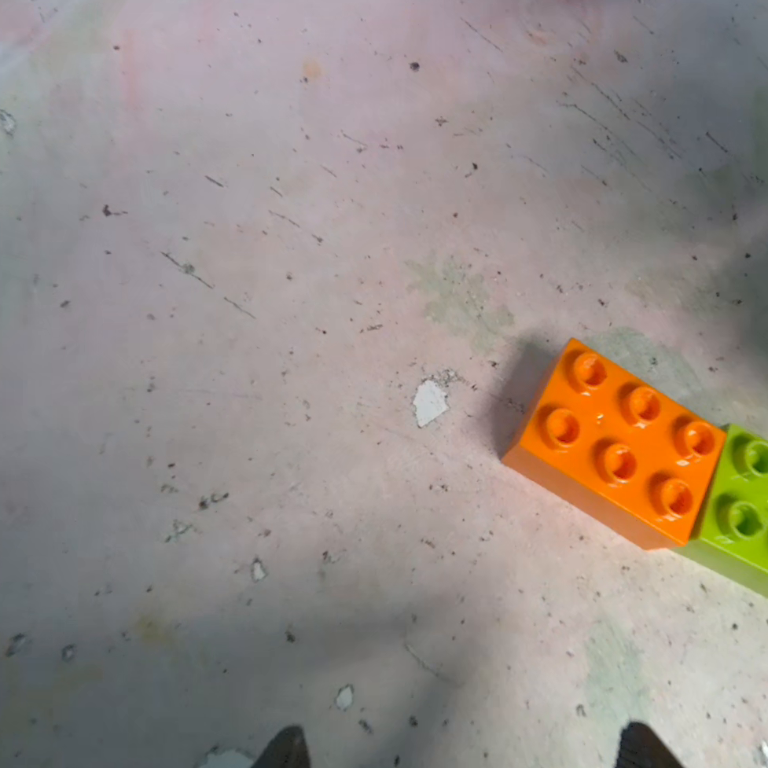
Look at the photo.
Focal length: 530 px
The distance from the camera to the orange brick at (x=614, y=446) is 127 millimeters.
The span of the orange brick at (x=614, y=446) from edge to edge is 47 millimeters.
